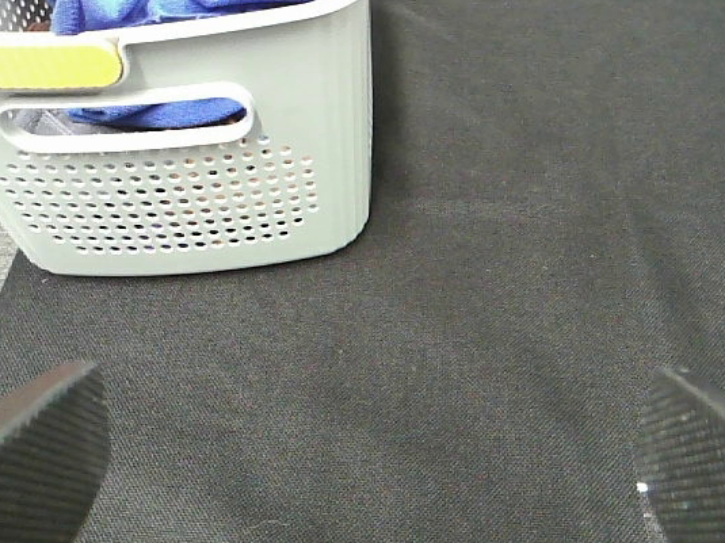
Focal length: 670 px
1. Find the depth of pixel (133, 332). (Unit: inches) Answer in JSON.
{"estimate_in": 16.8}
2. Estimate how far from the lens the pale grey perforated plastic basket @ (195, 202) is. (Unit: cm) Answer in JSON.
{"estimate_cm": 38.4}
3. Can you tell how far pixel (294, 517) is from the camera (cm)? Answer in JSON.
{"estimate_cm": 35.3}
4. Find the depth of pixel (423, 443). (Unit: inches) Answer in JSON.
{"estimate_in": 14.7}
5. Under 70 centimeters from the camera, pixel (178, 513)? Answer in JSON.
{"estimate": true}
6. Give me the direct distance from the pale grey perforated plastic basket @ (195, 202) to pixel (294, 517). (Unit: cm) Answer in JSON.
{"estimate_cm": 17.9}
